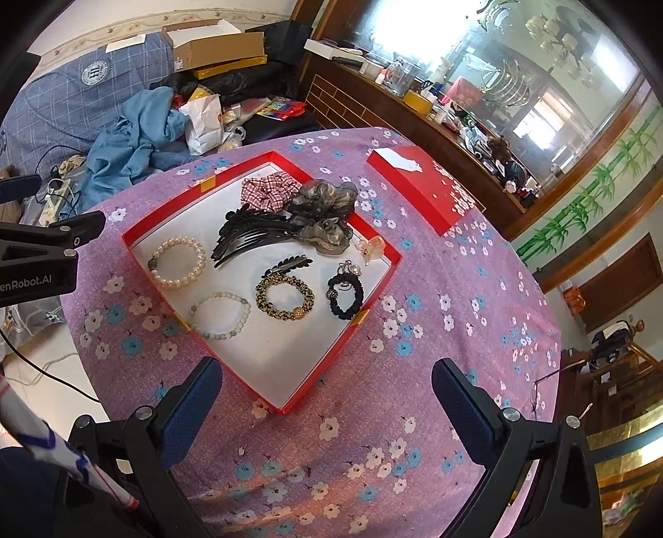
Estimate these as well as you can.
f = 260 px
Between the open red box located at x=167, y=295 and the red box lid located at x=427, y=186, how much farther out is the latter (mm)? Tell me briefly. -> Around 261 mm, I think.
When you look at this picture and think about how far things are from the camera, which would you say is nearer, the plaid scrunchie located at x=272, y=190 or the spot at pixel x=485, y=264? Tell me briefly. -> The plaid scrunchie located at x=272, y=190, by the look of it.
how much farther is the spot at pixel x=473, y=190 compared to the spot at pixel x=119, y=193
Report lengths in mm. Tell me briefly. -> That's about 480 mm.
